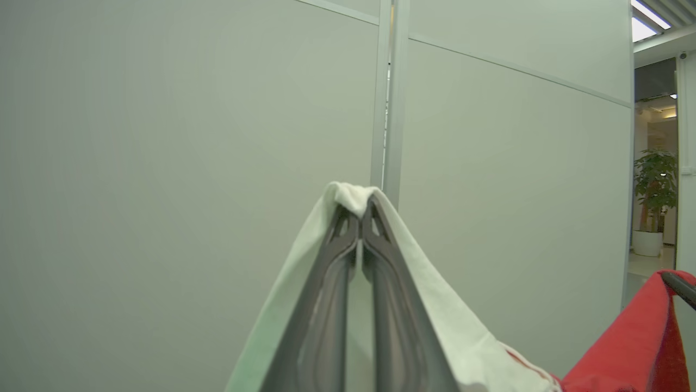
Query: Which object has the greater depth, the point at (593, 55) or the pale wall panel @ (163, 163)? If something is missing from the image, reply "n/a".
Result: That would be the point at (593, 55).
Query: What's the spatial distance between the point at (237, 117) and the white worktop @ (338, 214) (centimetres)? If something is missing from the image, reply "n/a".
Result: n/a
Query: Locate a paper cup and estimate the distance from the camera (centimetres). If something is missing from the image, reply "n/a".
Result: n/a
Query: please estimate depth for the point at (82, 105)
Use centimetres.
Result: 40.4 cm, roughly.
Query: Depth estimate for the point at (67, 160), please. Use centimetres.
Result: It's roughly 39.7 cm from the lens.
